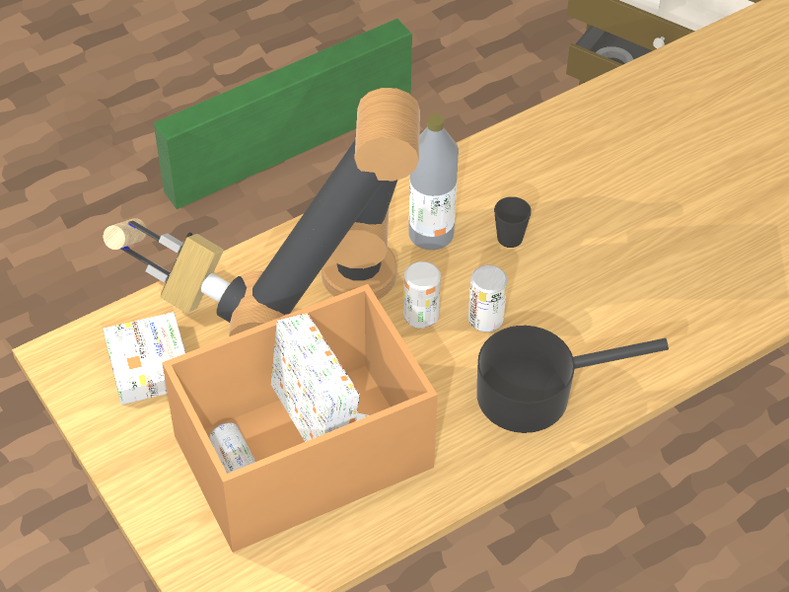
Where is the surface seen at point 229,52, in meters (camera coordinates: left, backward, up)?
(0.474, -4.745, 0.698)

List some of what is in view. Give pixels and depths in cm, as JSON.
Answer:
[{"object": "bottle", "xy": [434, 187], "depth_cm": 304.9}, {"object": "cup", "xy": [511, 220], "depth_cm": 320.5}]

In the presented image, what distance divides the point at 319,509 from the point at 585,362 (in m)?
0.534

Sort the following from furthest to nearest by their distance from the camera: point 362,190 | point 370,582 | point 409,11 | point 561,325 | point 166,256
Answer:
point 409,11 > point 166,256 > point 370,582 > point 561,325 > point 362,190

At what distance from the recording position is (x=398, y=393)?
2871 mm

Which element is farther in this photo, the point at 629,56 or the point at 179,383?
the point at 629,56

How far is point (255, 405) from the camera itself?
293.9 centimetres

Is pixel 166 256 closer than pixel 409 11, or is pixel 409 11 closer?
pixel 166 256

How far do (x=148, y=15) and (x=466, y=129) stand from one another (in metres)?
1.026

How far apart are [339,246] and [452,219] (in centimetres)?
27.0

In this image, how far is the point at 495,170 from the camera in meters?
3.320

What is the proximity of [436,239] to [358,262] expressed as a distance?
8.17 inches

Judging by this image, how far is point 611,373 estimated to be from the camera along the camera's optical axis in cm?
300.8

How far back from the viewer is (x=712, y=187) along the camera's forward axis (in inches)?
129.71

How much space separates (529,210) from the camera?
10.336 ft

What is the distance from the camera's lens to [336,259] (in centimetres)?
301.9

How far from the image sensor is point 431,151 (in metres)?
2.994

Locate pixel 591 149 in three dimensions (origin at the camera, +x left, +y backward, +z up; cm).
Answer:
(-40.0, -335.8, 29.7)
